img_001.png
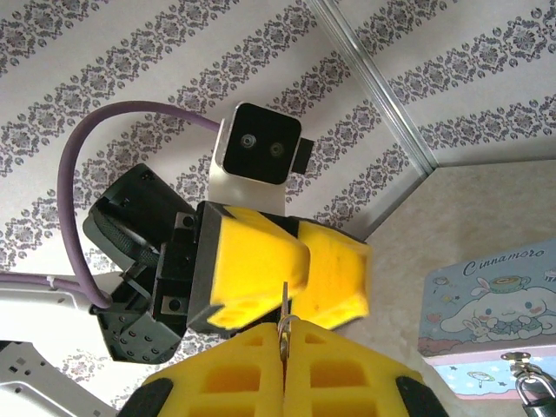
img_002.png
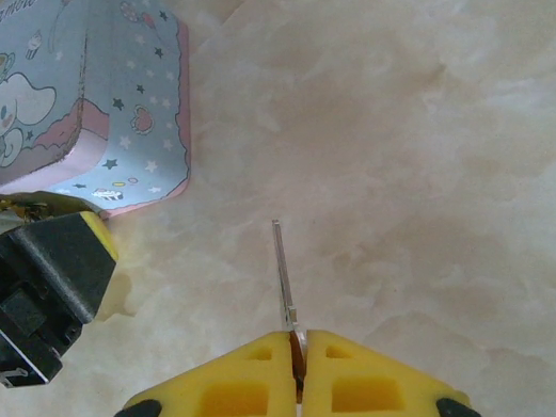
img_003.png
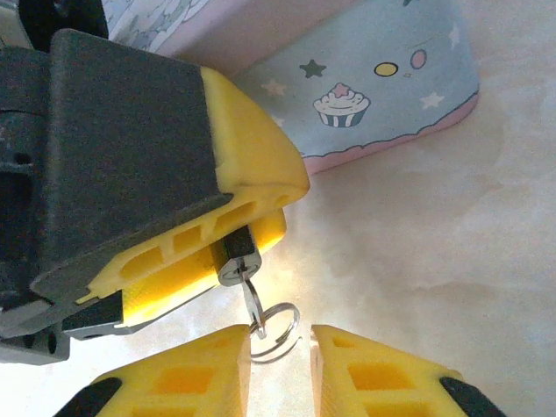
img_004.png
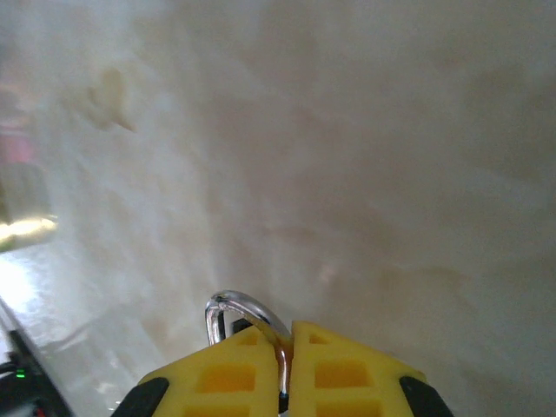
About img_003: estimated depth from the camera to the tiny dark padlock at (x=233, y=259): 101 millimetres
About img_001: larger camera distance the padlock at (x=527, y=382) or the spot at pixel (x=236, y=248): the padlock at (x=527, y=382)
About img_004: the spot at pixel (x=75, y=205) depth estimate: 214 millimetres
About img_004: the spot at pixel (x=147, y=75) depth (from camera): 131 millimetres
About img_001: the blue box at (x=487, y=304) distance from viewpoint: 344 millimetres
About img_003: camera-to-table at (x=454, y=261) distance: 99 millimetres
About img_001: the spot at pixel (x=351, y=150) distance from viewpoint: 824 millimetres
